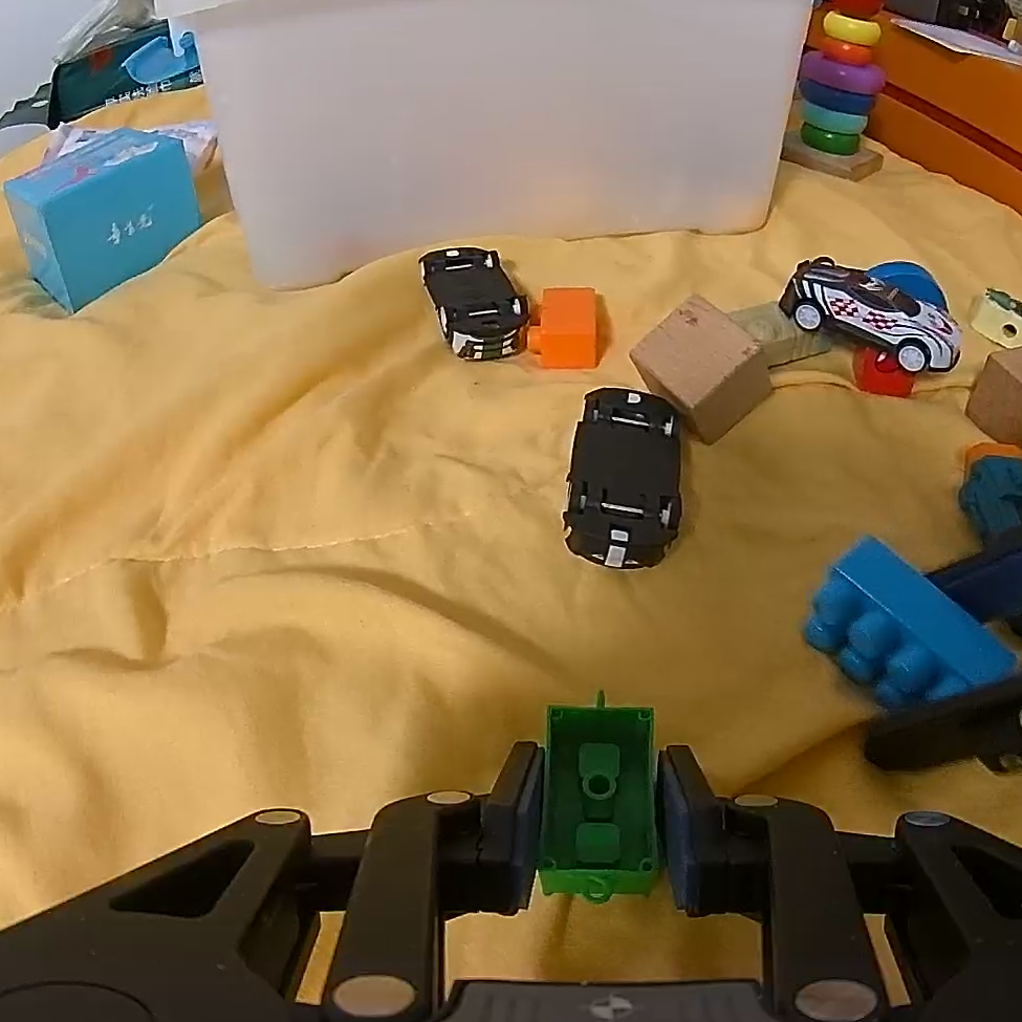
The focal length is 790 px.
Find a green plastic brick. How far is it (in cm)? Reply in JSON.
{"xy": [600, 804], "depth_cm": 14.1}
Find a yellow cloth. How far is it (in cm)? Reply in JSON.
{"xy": [186, 526], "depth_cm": 20.5}
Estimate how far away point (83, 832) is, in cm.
14.0
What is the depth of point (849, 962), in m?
0.066
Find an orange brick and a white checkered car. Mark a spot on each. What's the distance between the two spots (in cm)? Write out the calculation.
Orange brick: pixel (568, 327), depth ≈ 25.7 cm
White checkered car: pixel (872, 317), depth ≈ 24.1 cm
Difference across the image ≈ 10.2 cm
Depth difference = 25.7 - 24.1 = 1.6 cm
Total distance = √(difference across the image² + depth difference²) = √(10.2² + 1.6²) = 10.3 cm
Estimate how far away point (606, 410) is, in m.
0.224
